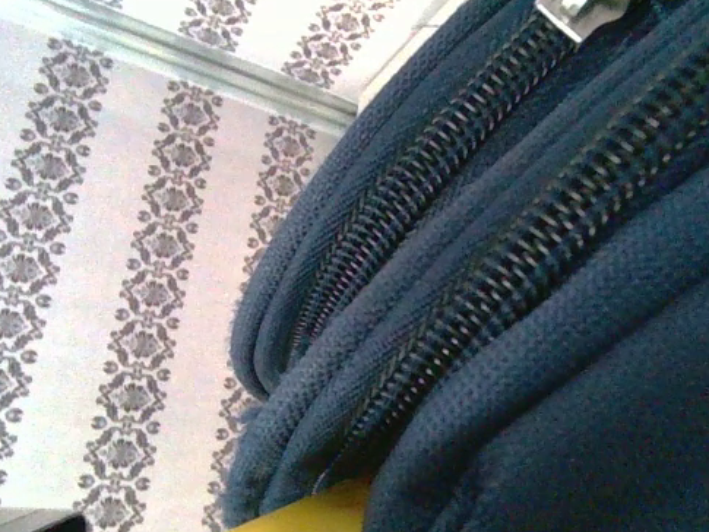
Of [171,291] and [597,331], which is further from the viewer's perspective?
[171,291]

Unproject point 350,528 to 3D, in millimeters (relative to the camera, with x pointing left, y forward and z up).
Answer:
(1, 70, -32)

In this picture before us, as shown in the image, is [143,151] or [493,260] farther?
[143,151]

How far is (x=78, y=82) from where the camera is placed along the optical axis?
70.1 centimetres

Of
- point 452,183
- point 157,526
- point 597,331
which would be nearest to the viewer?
point 597,331

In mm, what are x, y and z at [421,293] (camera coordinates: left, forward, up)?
(-8, 71, -3)

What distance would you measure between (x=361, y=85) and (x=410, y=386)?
76.5cm

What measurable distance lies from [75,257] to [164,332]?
12.6cm

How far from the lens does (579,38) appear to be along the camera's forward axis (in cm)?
7.7

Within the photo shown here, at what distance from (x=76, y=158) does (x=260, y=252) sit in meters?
0.235

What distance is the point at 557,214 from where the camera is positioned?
0.064 meters

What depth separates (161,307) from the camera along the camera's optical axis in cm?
68.4

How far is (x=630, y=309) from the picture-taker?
2.29 inches

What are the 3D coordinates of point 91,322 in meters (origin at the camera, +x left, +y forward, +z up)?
(0.288, 0.648, -0.062)

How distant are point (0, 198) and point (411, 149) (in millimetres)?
675

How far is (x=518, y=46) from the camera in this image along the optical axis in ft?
0.264

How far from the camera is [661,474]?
0.181 ft

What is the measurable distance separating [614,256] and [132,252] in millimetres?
687

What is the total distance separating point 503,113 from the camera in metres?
0.082

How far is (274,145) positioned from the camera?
2.618ft

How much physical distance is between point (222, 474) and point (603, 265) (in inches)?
26.59

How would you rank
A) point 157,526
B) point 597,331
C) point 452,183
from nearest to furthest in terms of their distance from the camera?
point 597,331
point 452,183
point 157,526
